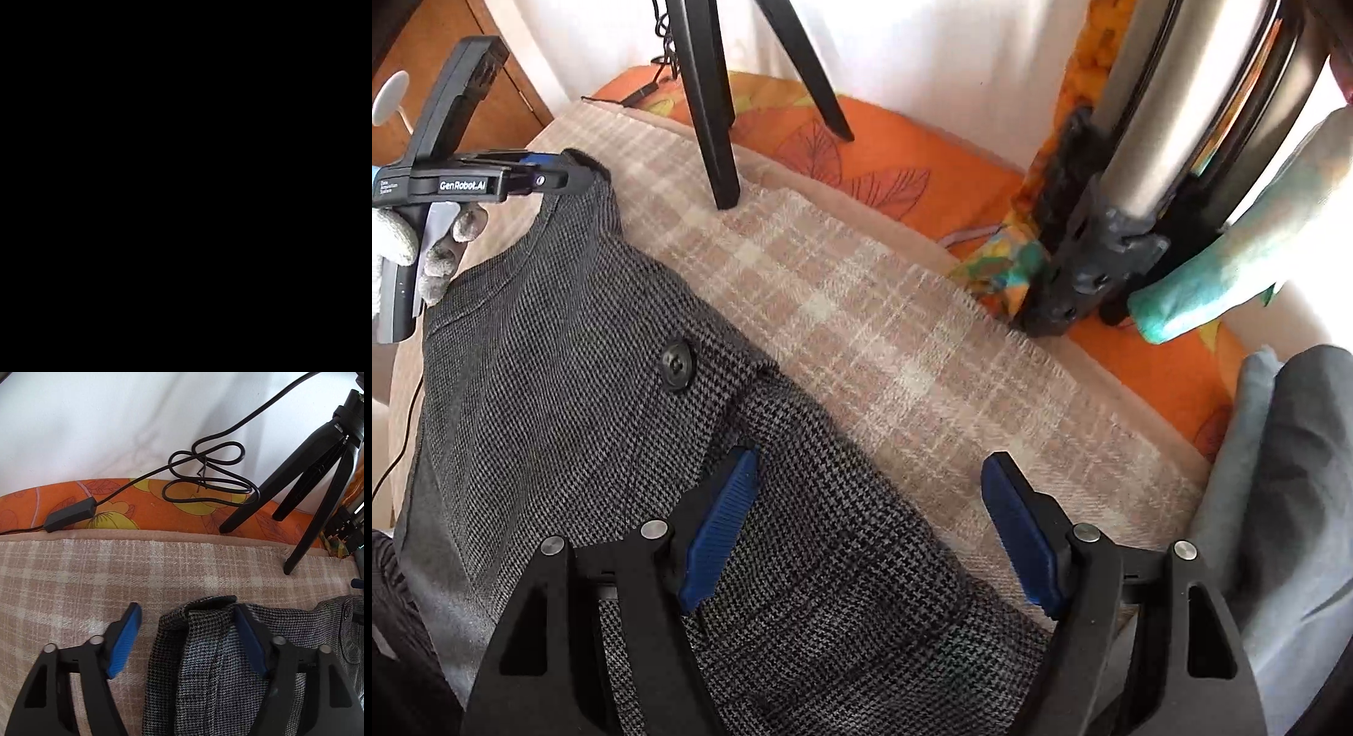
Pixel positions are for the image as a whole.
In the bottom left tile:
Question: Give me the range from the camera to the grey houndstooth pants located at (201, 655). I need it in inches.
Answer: About 3.8 in

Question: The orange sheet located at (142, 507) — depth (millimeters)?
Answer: About 177 mm

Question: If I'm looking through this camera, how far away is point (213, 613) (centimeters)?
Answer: About 10.5 cm

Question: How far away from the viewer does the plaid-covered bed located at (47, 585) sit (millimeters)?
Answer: About 118 mm

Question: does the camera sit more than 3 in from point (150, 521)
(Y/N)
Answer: Y

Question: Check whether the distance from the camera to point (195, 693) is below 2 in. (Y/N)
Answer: N

